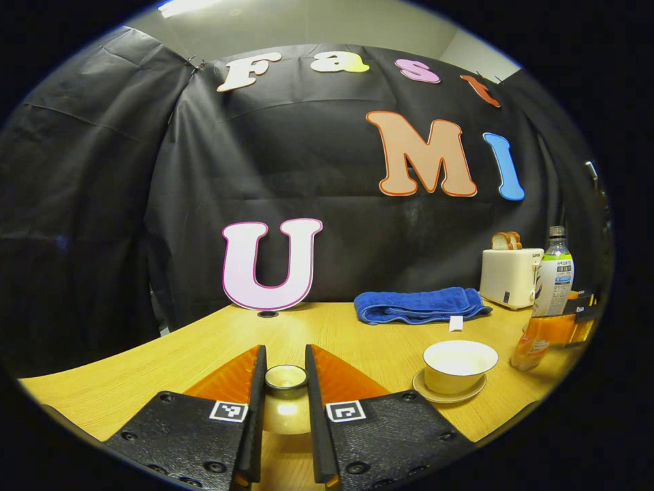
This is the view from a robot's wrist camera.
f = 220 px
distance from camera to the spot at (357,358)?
306 millimeters
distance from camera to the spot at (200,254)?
594 millimeters
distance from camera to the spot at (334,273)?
657 millimeters
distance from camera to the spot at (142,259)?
545 millimeters
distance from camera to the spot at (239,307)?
587 millimeters
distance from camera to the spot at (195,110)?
583 millimeters
